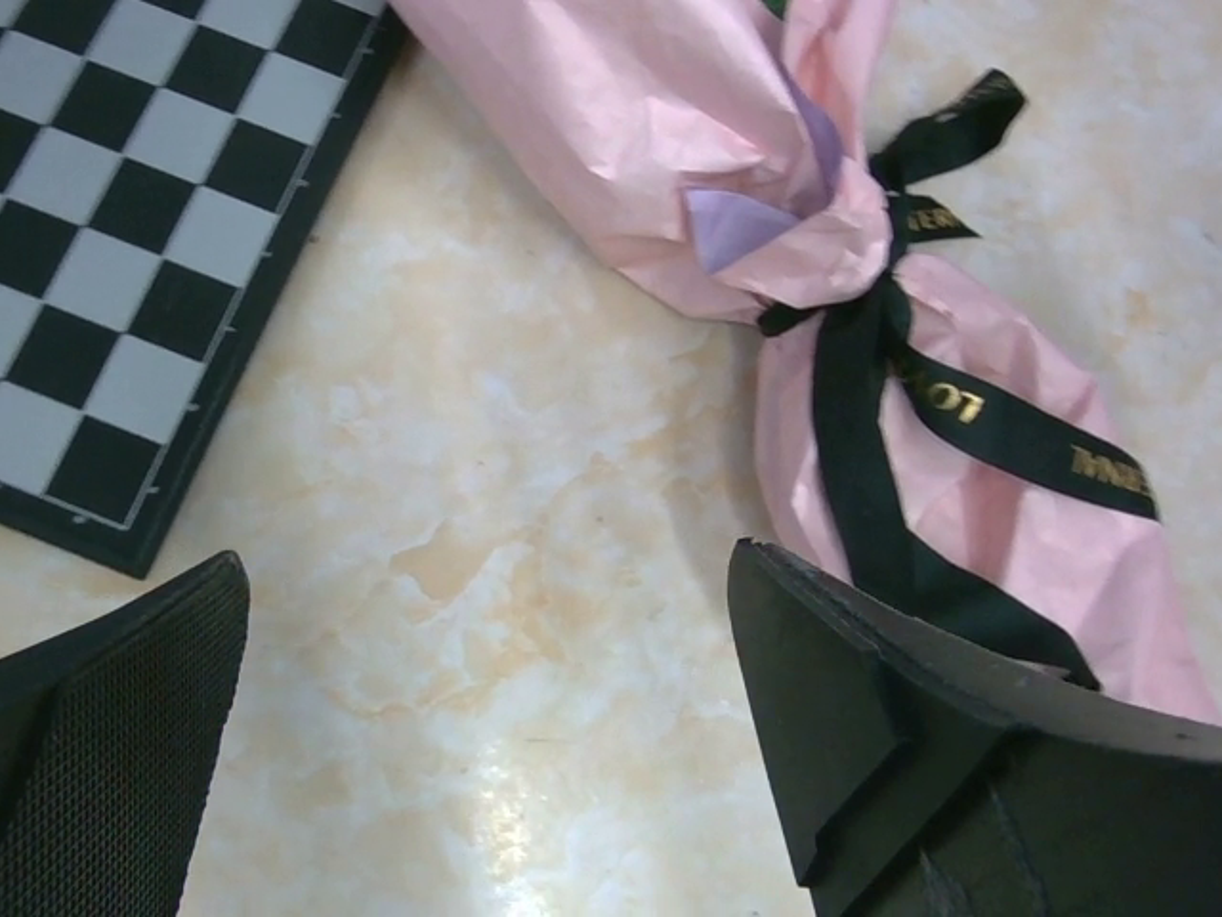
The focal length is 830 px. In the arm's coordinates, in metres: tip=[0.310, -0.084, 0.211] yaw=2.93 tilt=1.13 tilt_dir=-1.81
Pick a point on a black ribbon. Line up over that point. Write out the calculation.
Black ribbon: pixel (976, 415)
Where the gripper would land: (469, 629)
Error right in the picture ≈ 0.171 m
Error up in the picture ≈ 0.067 m
Picture right, in the arm's axes = (cos(yaw), sin(yaw)) = (cos(2.93), sin(2.93)) = (-0.978, 0.210)
Picture up, in the arm's axes = (-sin(yaw), cos(yaw)) = (-0.210, -0.978)
Move = error right × picture right + error up × picture up = 0.171 × (-0.978, 0.210) + 0.067 × (-0.210, -0.978) = (-0.181, -0.030) m
Target = tip + move = (0.310, -0.084) + (-0.181, -0.030) = (0.129, -0.114) m
Length of the move = √((-0.181)² + (-0.030)²) = 0.183 m
Lined up before the move (within 0.02 m)? 0.183 ≥ 0.02, so no
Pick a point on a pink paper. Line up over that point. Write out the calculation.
Pink paper: pixel (638, 96)
Where the gripper would land: (469, 629)
Error right in the picture ≈ 0.053 m
Error up in the picture ≈ 0.175 m
Picture right, in the arm's axes = (cos(yaw), sin(yaw)) = (cos(2.93), sin(2.93)) = (-0.978, 0.210)
Picture up, in the arm's axes = (-sin(yaw), cos(yaw)) = (-0.210, -0.978)
Move = error right × picture right + error up × picture up = 0.053 × (-0.978, 0.210) + 0.175 × (-0.210, -0.978) = (-0.089, -0.160) m
Target = tip + move = (0.310, -0.084) + (-0.089, -0.160) = (0.221, -0.244) m
Length of the move = √((-0.089)² + (-0.160)²) = 0.183 m
Lined up before the move (within 0.02 m)? 0.183 ≥ 0.02, so no
